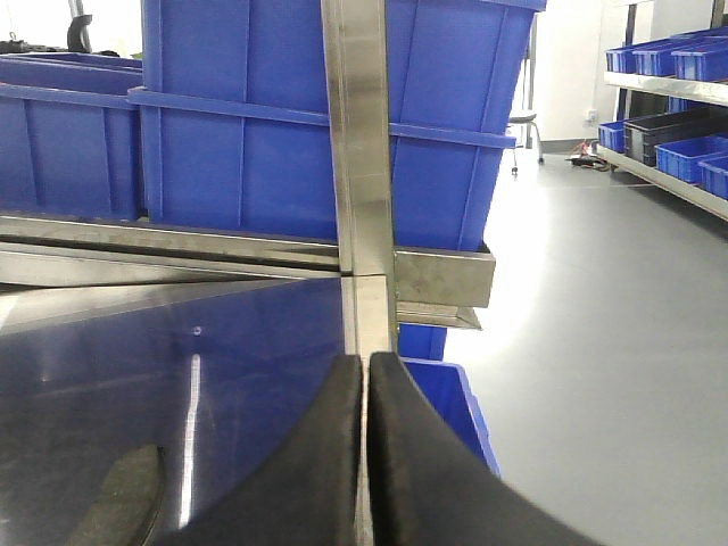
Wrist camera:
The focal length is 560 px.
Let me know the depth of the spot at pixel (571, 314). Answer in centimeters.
Approx. 238.7 cm.
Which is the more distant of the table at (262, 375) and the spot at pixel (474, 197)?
The spot at pixel (474, 197).
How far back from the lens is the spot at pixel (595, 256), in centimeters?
Approx. 297.1 cm.
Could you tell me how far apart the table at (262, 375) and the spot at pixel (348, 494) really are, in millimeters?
Approx. 412 mm.
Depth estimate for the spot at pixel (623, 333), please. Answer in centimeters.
Approx. 222.2 cm.
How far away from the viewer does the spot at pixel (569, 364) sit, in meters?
Approx. 2.032 m.
